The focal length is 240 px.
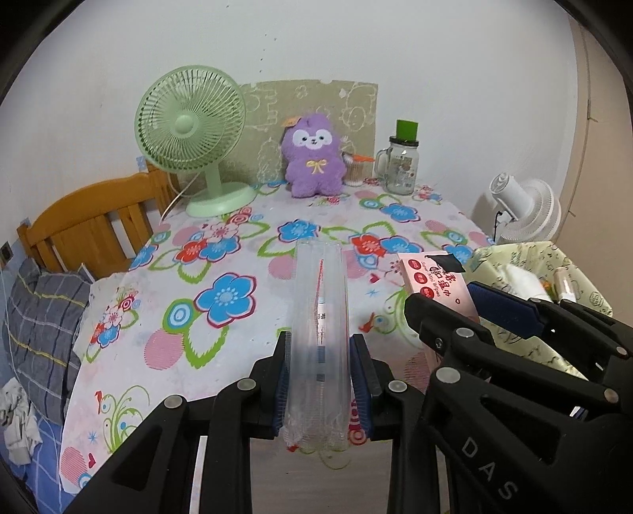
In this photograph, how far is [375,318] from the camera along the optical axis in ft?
0.88

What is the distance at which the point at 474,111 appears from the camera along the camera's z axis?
1.719 feet

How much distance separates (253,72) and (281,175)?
30.5cm

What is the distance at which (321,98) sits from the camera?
1.636 feet

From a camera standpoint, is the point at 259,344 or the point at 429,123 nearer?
the point at 259,344

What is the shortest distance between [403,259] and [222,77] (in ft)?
1.36

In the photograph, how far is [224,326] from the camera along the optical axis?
25.9 cm

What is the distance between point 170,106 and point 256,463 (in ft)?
1.64

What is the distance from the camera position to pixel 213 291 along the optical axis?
11.82 inches

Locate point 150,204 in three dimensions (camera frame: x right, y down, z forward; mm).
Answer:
(-504, -215, 580)

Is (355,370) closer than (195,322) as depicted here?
Yes

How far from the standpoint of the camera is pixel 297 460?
0.504 ft

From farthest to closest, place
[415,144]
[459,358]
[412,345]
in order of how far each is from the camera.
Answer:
[415,144] > [412,345] > [459,358]

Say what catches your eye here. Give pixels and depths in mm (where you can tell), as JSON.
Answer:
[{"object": "glass jar", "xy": [402, 164]}, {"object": "long pack", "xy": [321, 340], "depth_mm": 99}, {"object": "green fan", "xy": [190, 131], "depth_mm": 317}, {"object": "purple plush", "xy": [313, 154], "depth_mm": 488}, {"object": "table", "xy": [237, 253], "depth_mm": 366}]

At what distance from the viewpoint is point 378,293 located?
0.30 m

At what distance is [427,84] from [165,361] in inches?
32.91

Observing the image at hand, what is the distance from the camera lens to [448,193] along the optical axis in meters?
0.71

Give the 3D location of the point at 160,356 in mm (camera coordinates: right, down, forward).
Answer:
(-178, 90, 221)
